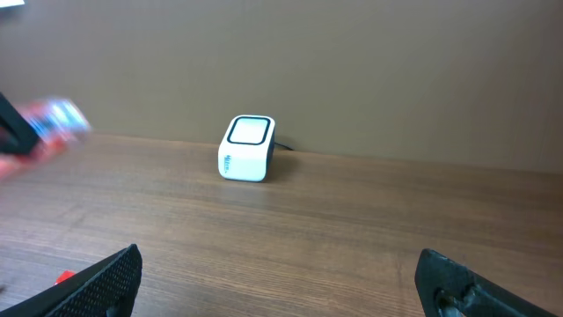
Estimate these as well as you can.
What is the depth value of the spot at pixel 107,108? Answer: 708 mm
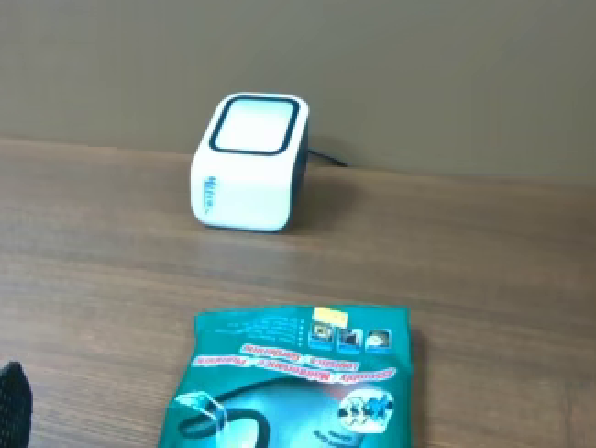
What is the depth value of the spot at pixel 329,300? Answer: 434 mm
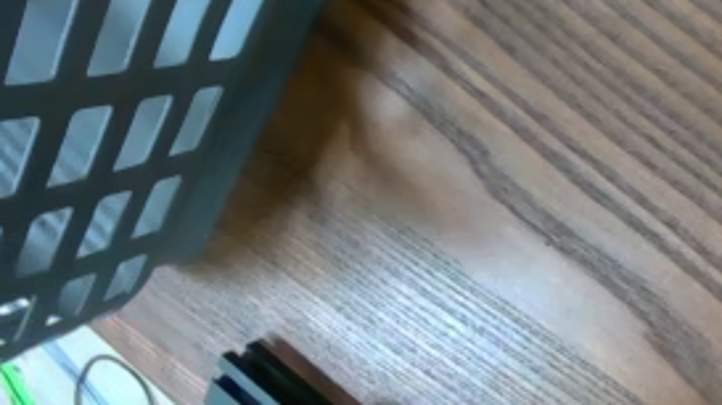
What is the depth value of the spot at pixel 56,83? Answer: 223 mm
